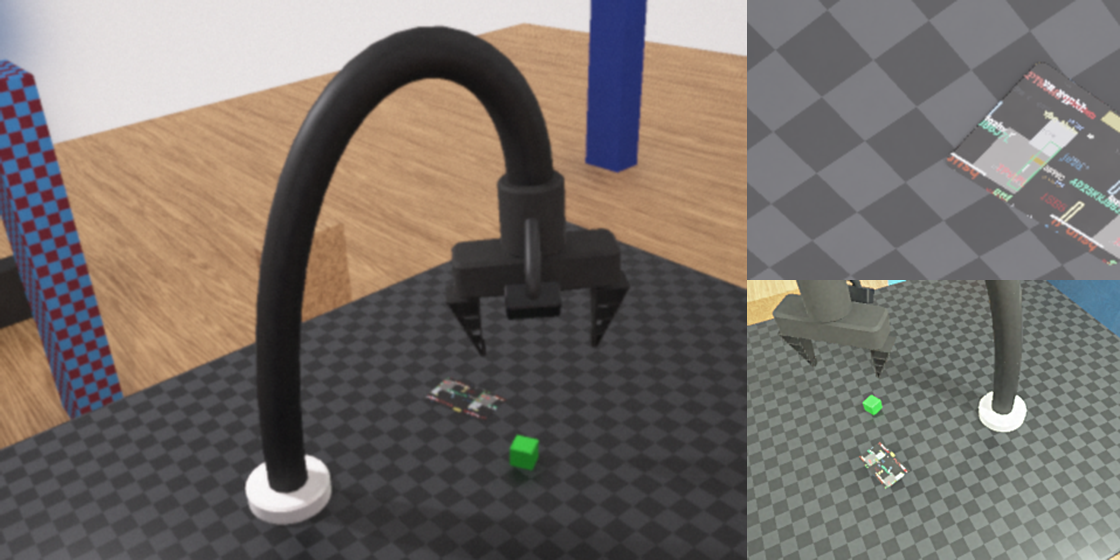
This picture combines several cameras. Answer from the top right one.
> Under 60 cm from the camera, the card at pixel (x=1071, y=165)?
Yes
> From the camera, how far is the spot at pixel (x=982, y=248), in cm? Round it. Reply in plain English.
It's about 29 cm away.
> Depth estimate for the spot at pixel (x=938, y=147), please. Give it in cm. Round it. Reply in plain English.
27 cm from the camera.
